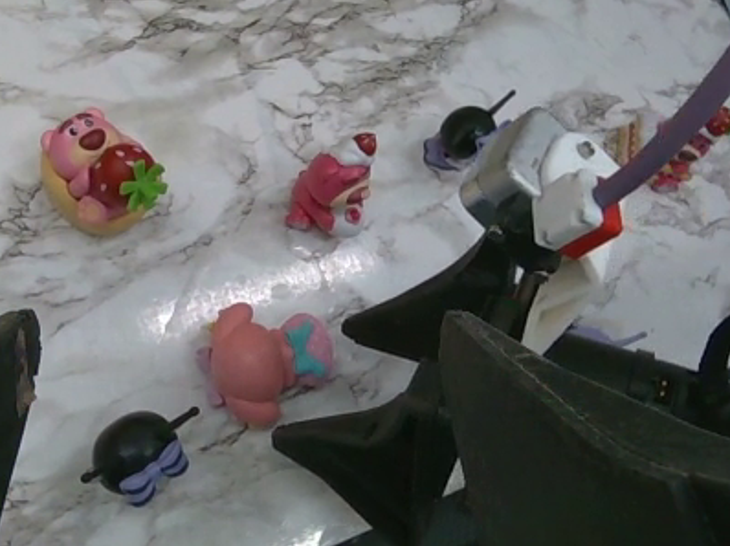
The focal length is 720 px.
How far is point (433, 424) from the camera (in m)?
0.235
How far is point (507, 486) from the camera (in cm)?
10.9
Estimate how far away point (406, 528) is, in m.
0.287
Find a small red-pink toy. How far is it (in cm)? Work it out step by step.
Location: (329, 193)
Edges: (299, 174), (367, 187)
Size in pixels = √((367 − 299)² + (187 − 174)²) = 69 px
Physical size ≈ 3.7 cm
Distance = focal length × physical size ÷ size in pixels = 720 × 3.7 ÷ 69 = 38.6 cm
